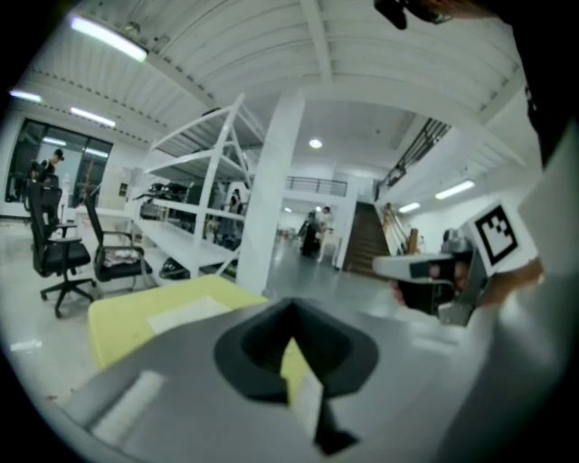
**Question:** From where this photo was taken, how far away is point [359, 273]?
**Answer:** Approximately 107.6in

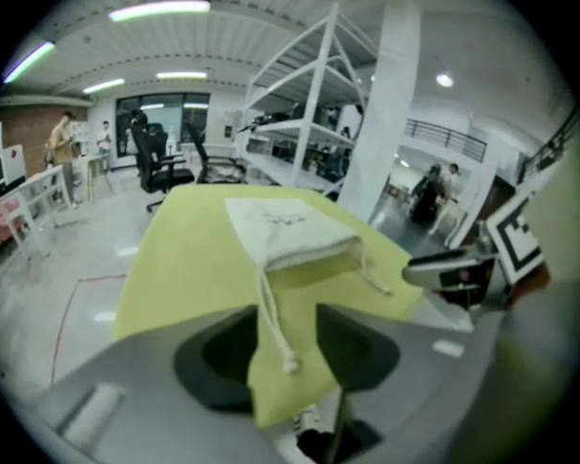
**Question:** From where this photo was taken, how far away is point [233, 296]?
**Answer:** Approximately 6.4in

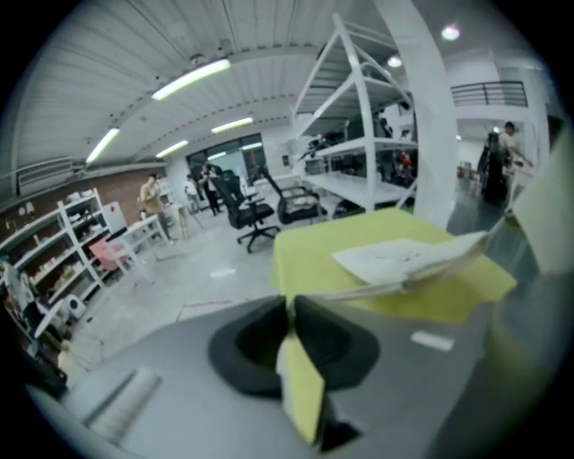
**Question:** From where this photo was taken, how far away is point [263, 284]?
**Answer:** Approximately 47.6in

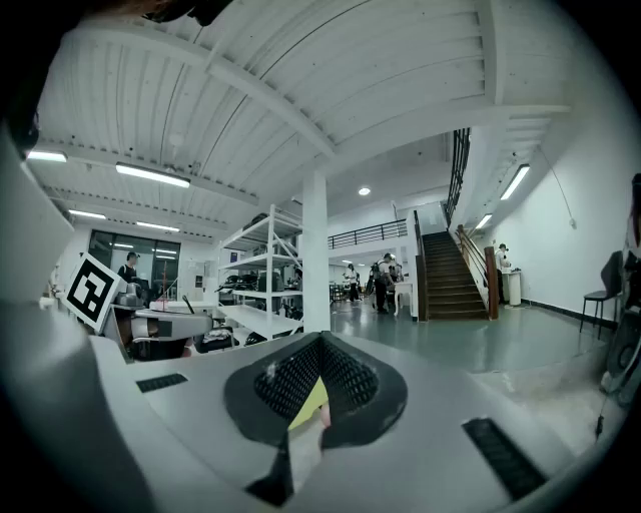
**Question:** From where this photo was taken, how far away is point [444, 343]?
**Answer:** Approximately 56.8in

